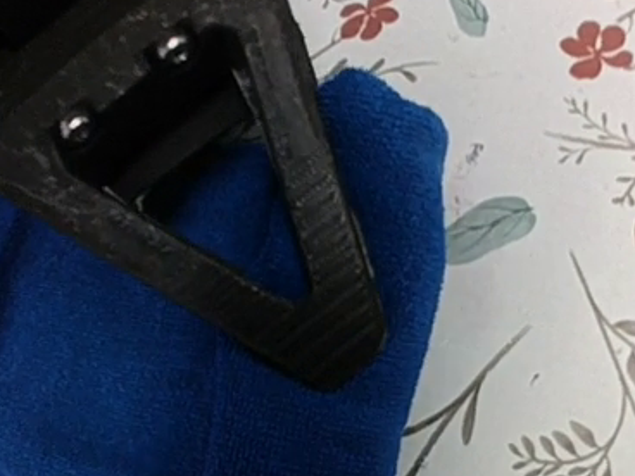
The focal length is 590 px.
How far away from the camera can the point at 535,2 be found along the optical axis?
140 millimetres

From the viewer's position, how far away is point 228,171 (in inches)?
5.71

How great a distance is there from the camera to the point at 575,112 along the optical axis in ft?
0.412

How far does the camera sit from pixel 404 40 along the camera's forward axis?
0.151m

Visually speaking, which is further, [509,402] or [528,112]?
[528,112]

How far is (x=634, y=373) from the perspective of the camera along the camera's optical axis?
102mm

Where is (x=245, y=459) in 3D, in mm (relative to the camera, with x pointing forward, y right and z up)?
(102, -14, -40)

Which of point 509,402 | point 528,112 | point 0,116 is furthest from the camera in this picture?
point 528,112

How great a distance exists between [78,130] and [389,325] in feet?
0.208

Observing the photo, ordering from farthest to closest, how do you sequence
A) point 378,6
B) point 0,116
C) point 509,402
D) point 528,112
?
point 378,6 → point 528,112 → point 509,402 → point 0,116

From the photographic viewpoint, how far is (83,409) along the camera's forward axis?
0.136 meters

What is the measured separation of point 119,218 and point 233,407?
0.132 feet

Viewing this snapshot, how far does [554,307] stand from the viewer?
11.3 cm

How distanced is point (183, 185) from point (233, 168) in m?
0.015

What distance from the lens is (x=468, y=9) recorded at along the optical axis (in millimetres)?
147

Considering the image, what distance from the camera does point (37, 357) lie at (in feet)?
0.480

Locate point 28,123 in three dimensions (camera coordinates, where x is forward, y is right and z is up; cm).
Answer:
(8.9, -4.8, 2.0)

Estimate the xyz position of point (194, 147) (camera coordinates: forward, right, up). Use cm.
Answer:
(12.3, -2.6, 1.9)

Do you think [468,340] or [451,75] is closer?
[468,340]

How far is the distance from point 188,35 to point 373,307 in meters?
0.055

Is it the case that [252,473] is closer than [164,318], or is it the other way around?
[252,473]

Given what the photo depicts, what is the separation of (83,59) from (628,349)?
4.49 inches

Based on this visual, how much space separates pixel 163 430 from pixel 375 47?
0.364 ft
